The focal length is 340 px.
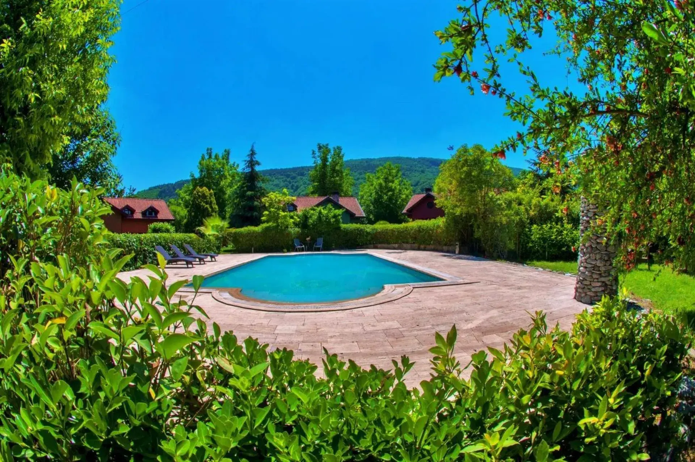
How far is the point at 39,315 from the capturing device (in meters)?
1.24

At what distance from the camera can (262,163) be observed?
32250mm

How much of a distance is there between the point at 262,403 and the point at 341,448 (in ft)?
1.51

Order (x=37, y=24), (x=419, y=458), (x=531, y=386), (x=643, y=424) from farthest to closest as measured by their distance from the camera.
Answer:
(x=37, y=24) → (x=643, y=424) → (x=531, y=386) → (x=419, y=458)

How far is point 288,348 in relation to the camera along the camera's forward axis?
4.71 metres

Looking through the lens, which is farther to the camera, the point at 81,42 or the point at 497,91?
the point at 81,42

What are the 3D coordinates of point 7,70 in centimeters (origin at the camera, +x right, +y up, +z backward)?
(-428, 202, -432)

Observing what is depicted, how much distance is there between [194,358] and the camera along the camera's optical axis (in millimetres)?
1303

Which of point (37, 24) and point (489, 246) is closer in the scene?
point (37, 24)

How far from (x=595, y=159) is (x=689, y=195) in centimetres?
53

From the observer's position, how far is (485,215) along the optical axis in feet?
55.9

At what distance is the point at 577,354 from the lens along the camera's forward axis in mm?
1470

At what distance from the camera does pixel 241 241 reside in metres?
22.6

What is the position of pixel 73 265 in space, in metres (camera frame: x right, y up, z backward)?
(-1.49, -0.19, -1.87)

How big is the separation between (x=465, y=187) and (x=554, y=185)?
14.9m

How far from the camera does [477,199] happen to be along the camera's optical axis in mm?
17125

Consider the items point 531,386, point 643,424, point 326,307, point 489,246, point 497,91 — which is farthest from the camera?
point 489,246

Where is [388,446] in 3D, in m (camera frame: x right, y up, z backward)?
(0.13, -0.69, -1.10)

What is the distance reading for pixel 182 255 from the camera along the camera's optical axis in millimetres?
15867

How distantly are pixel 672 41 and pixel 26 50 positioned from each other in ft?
21.2

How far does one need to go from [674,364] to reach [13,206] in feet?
12.7

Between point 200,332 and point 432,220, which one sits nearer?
point 200,332

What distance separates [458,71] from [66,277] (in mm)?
2134
